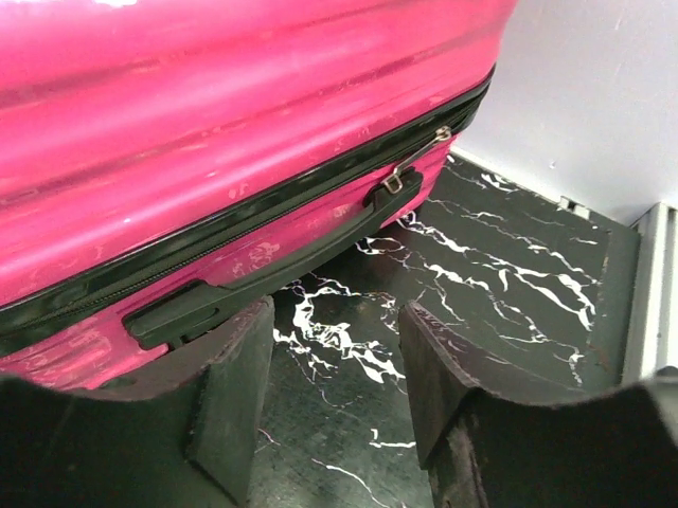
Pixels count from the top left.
the black handle seen at x=177, y=318 side relative to gripper (left/right) - Left
fingers to the black handle seen at x=177, y=318 forward along the gripper's pointing direction - 0.033 metres
the luggage seen at x=201, y=148 left/right of gripper - Left
